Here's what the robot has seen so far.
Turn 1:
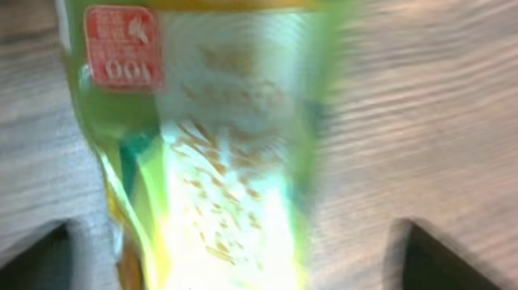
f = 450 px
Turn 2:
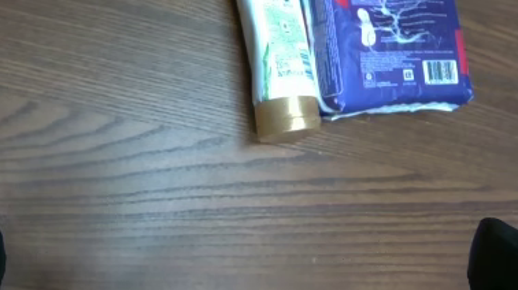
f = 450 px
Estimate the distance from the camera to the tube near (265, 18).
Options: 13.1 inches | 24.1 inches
13.1 inches
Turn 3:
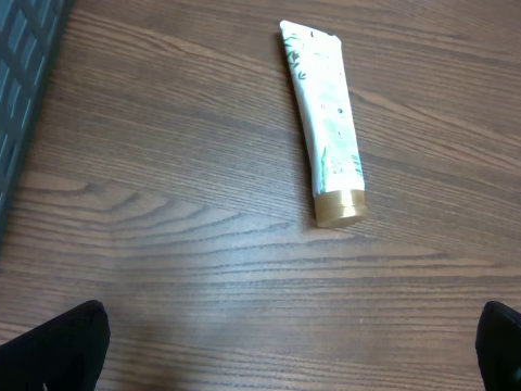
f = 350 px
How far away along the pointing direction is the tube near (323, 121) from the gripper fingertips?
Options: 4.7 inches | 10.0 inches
10.0 inches
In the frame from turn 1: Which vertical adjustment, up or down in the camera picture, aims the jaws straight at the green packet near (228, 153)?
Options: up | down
up
